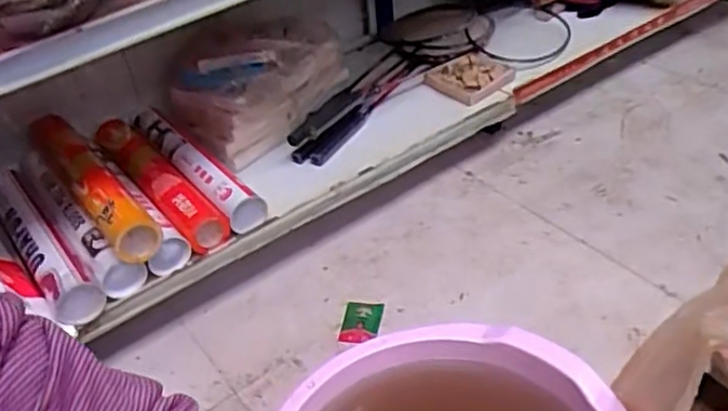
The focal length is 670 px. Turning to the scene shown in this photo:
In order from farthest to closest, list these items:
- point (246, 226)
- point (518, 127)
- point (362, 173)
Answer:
point (518, 127), point (362, 173), point (246, 226)

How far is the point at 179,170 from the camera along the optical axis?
103.4 cm

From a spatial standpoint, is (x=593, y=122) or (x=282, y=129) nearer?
(x=282, y=129)

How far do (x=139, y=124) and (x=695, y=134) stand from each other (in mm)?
1056

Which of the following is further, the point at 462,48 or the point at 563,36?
the point at 563,36

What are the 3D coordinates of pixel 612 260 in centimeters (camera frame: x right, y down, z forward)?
(39.4, 8.6, 106.4)

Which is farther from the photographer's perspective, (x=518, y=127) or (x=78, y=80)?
(x=518, y=127)

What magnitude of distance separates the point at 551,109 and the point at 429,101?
0.348 metres

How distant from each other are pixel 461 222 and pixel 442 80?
0.889 ft

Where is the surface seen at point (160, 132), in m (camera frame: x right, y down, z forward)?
(-0.333, -0.119, 1.100)

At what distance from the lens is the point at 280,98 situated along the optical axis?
3.580 feet

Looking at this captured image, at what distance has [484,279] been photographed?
1.054 m

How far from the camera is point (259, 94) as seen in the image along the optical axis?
1047mm

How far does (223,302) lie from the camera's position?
101.7 cm

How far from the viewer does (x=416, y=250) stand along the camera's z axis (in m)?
1.104

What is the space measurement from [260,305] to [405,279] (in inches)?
9.14

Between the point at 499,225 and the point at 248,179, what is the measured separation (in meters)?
0.431

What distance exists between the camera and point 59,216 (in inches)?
38.23

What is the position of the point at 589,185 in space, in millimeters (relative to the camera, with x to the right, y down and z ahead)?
(413, -37, 1234)

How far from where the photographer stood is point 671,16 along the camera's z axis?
1.620 metres

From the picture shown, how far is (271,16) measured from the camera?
118.6 centimetres

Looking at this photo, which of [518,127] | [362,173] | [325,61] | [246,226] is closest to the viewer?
[246,226]

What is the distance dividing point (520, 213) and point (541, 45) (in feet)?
1.718
